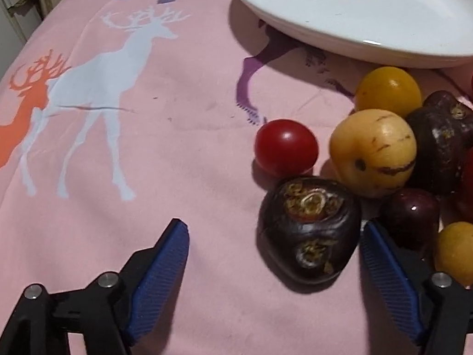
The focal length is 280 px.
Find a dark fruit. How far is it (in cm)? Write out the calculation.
Pixel: (311, 218)
Opposite edges: (260, 220), (358, 240)
Apparent size = √((358 − 260)² + (240 − 220)²) = 100 px
Physical size ≈ 3.9 cm
Depth = focal length × physical size ÷ apparent size = 280 × 3.9 ÷ 100 = 10.9 cm
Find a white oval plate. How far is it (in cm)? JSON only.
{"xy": [362, 2], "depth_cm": 23.8}
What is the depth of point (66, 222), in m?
0.124
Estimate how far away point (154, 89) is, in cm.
18.2
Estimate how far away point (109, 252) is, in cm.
11.6
